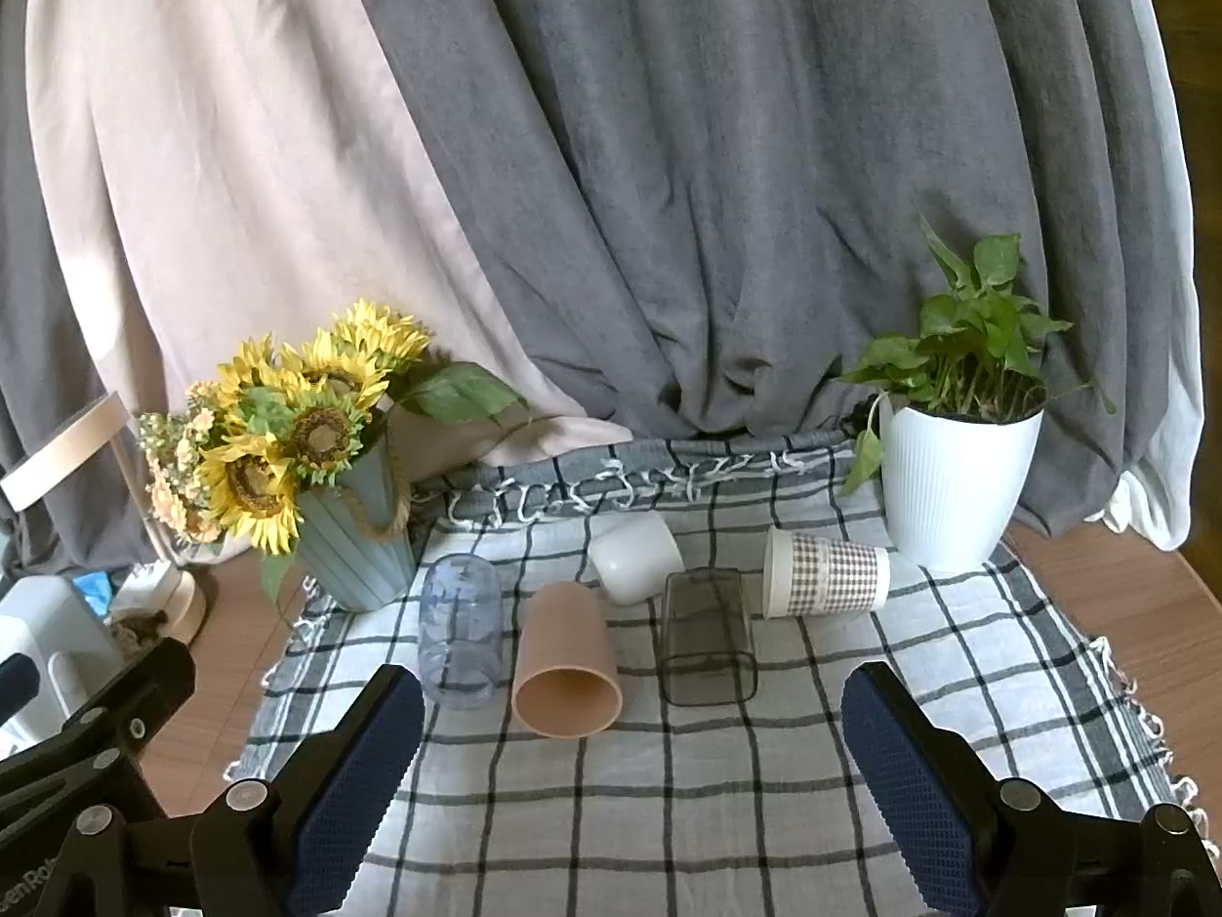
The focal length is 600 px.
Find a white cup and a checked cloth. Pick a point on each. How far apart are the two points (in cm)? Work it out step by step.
White cup: pixel (635, 553), depth ~ 47.4 cm
Checked cloth: pixel (679, 905), depth ~ 28.9 cm
Difference across the image ~ 19.3 cm
Depth difference = 47.4 - 28.9 = 18.5 cm
Total distance = sqrt(difference across the image**2 + depth difference**2) = sqrt(19.3**2 + 18.5**2) = 26.7 cm
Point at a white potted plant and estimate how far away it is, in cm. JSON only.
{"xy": [956, 447], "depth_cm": 38.5}
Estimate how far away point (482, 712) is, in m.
0.428
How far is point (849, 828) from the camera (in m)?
0.307
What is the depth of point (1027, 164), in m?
0.342
